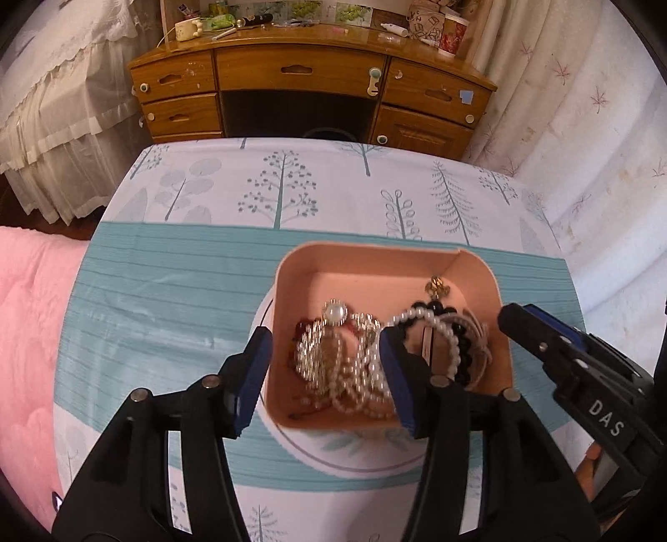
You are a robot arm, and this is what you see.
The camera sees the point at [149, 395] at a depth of 6 centimeters.
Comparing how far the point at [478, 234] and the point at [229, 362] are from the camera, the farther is the point at [478, 234].
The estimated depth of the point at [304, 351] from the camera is 18 centimeters.
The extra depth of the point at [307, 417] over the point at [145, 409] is 10 centimeters.
